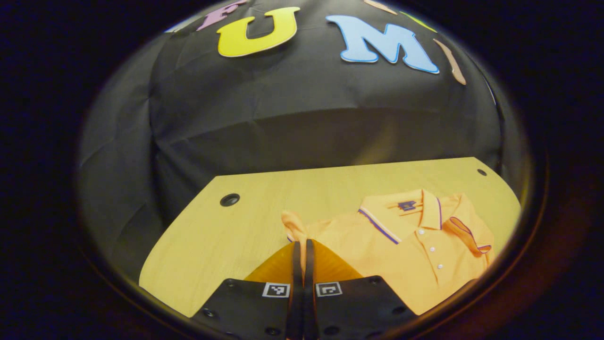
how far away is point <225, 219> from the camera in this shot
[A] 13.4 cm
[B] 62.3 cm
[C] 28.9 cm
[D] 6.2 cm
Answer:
[C] 28.9 cm
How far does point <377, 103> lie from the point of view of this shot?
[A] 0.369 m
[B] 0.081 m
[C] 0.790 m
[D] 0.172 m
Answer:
[A] 0.369 m
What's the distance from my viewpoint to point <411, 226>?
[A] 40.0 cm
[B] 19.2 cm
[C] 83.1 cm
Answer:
[B] 19.2 cm
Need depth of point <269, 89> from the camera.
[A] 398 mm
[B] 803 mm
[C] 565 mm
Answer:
[A] 398 mm
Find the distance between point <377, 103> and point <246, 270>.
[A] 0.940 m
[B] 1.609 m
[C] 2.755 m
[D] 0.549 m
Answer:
[D] 0.549 m
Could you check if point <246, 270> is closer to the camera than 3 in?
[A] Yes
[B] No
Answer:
[B] No
